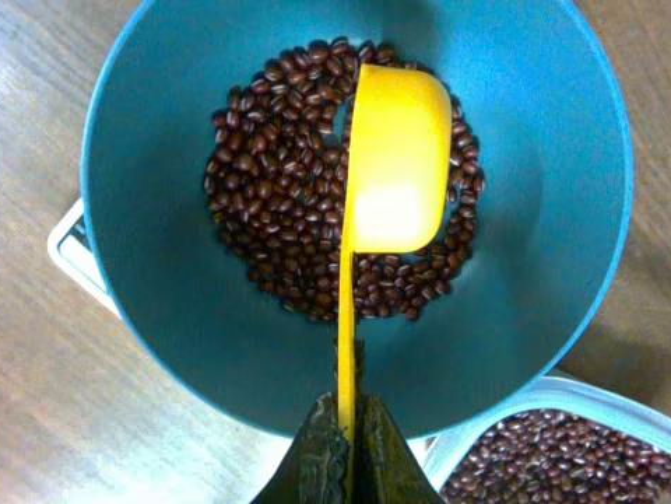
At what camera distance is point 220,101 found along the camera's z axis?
0.608ft

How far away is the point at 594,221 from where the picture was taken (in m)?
0.142

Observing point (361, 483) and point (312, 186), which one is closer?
point (361, 483)

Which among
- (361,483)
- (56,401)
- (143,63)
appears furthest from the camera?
(56,401)

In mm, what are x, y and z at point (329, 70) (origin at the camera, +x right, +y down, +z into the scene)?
(-2, -74, 184)

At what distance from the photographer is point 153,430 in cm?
29.1

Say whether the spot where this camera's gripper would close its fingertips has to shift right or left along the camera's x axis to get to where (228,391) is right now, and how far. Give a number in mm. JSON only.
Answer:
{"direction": "left", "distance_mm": 44}

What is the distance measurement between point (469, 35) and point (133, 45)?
115 mm

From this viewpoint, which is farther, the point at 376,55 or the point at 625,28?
the point at 625,28

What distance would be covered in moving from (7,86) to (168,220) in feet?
0.413

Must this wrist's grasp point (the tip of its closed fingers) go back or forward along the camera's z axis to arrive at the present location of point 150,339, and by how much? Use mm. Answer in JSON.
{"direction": "forward", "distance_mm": 65}

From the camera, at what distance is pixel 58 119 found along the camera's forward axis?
234mm

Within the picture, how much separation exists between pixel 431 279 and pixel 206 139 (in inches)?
4.52

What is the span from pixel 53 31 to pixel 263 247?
146 millimetres

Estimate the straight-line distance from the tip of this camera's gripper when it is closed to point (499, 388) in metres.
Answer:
0.083

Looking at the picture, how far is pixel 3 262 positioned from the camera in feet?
0.850

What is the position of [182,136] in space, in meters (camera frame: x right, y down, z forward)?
(-0.060, -0.045, 0.181)

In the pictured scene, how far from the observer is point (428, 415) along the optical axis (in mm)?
167

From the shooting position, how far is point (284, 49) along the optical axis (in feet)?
0.596

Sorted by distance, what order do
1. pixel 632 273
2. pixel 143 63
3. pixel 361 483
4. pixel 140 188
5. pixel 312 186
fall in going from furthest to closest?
pixel 632 273
pixel 312 186
pixel 140 188
pixel 143 63
pixel 361 483

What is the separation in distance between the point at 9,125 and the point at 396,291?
0.212 meters

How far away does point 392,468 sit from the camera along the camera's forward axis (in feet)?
0.206

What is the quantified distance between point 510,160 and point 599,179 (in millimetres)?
44

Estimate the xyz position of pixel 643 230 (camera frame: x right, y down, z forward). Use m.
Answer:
(0.169, -0.012, 0.240)

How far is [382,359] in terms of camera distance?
0.651 feet

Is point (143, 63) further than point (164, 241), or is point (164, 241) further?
point (164, 241)

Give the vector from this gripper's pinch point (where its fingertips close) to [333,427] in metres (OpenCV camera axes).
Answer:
(-0.005, -0.005, -0.018)
